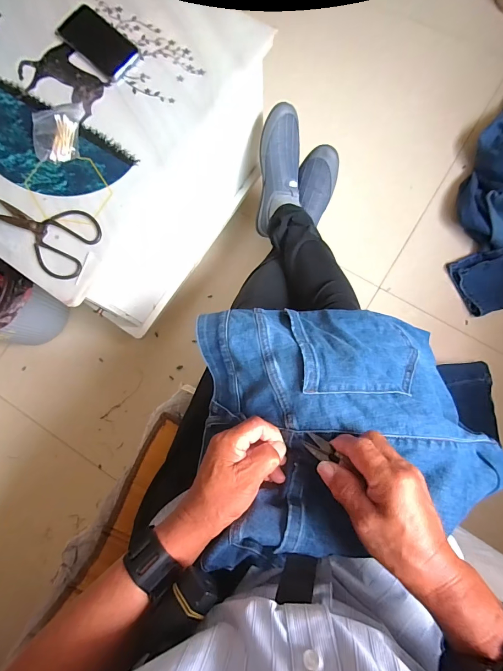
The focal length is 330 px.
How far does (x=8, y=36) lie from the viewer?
64.9 centimetres

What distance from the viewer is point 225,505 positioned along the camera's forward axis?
31.9 cm

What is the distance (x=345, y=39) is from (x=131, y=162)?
1.039 metres

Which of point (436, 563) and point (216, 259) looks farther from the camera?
point (216, 259)

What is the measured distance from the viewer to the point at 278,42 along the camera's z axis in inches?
45.08

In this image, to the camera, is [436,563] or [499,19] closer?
[436,563]

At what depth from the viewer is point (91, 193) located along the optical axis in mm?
572

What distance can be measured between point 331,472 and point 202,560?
160 mm

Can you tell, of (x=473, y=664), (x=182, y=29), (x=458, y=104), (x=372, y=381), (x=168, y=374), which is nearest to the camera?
(x=473, y=664)

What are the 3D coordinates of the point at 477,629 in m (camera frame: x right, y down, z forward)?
(0.170, 0.222, 0.249)

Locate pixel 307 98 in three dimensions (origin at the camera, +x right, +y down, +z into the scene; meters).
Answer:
(0.179, -0.757, 1.109)

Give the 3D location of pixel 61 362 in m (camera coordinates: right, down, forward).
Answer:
(-0.538, 0.079, 0.927)

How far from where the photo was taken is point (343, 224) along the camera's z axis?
0.992m

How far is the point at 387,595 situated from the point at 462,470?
16.1 centimetres

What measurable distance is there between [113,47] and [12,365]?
800 millimetres

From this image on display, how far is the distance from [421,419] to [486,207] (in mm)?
782

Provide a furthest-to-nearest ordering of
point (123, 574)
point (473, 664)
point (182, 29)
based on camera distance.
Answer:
point (182, 29)
point (123, 574)
point (473, 664)

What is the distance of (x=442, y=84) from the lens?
1.093 meters

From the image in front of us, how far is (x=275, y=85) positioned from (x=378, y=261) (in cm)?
67.5

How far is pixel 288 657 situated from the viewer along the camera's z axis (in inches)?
9.14

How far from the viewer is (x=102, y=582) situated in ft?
0.977

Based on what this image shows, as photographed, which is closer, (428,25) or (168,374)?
(168,374)

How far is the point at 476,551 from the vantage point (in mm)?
463
